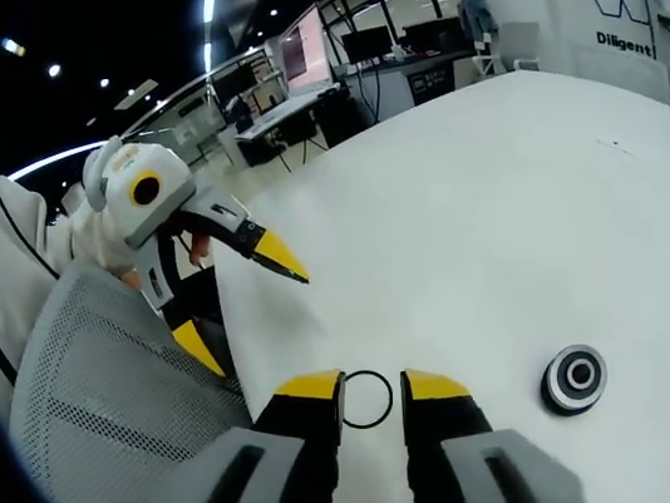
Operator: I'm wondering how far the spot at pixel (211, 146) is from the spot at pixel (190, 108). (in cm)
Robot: about 100.5 cm
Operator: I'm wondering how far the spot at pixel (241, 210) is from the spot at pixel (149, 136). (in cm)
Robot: about 595.4 cm
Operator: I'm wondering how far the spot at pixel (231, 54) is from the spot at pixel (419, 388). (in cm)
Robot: about 592.7 cm
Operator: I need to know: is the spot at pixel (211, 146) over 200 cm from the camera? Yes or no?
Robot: yes
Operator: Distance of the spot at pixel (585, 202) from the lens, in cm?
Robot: about 18.2 cm
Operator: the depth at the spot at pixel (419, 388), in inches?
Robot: about 3.3 in
